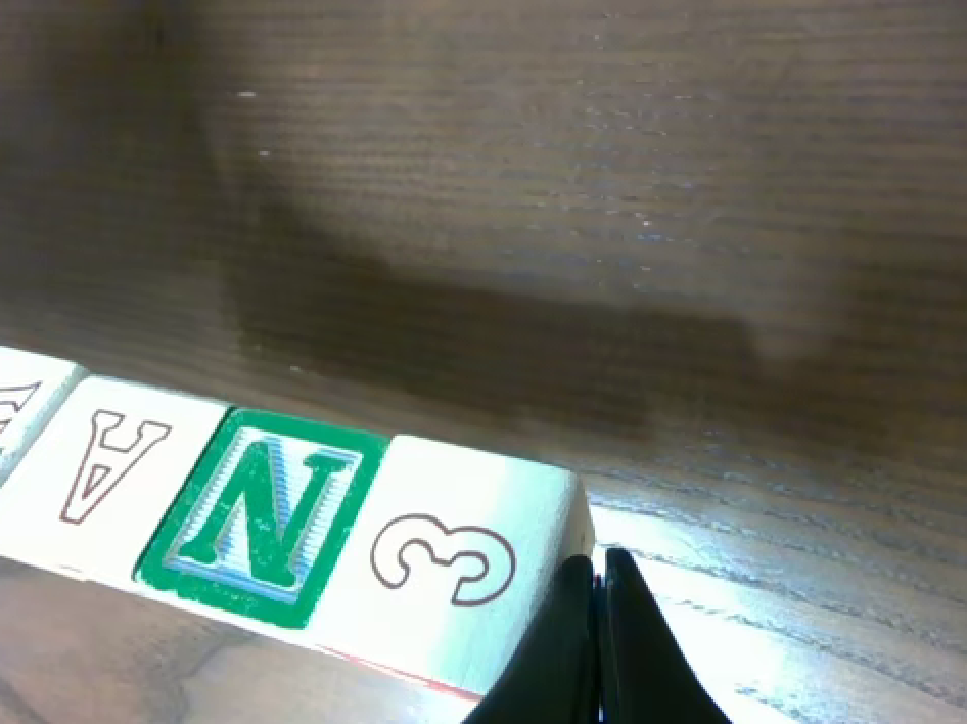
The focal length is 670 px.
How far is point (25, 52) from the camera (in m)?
0.202
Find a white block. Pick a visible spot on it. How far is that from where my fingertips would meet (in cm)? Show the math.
Where the fingertips would meet: pixel (579, 609), depth ~ 9.5 cm
White block: pixel (475, 518), depth ~ 9.1 cm
Forward = object depth - fingertip depth = 9.1 - 9.5 = -0.4 cm
Right of the fingertips ~ -1.4 cm
Down from the fingertips ~ -1.4 cm
Total distance = sqrt(forward**2 + right**2 + down**2) = sqrt((-0.4)**2 + (-1.4)**2 + (-1.4)**2) = 2.0 cm
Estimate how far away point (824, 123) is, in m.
0.135
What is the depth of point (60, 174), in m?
0.198
